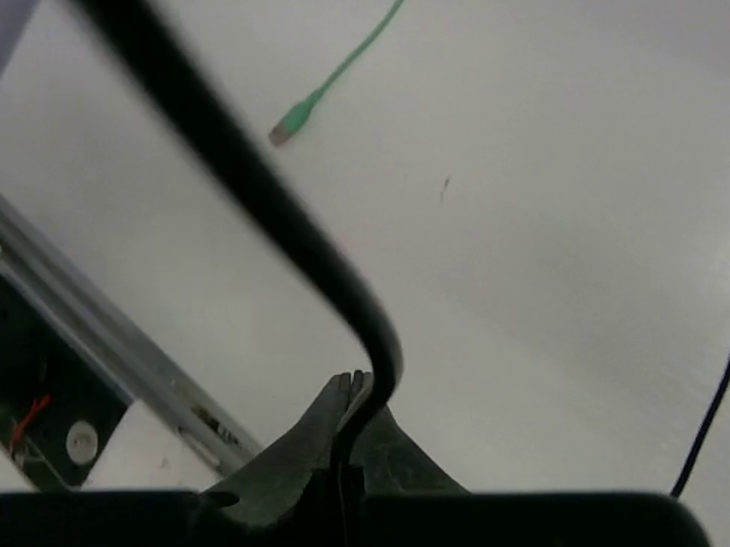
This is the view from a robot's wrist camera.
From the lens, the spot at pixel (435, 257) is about 32.5 centimeters away.
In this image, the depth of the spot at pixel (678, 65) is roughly 28.8 centimeters.
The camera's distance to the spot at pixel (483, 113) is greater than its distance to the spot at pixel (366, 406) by 21.5 centimeters.
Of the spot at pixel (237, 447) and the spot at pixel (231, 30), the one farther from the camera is the spot at pixel (231, 30).
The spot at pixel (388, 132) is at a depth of 35.2 centimeters.
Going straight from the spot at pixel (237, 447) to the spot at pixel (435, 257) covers 16.8 centimeters.
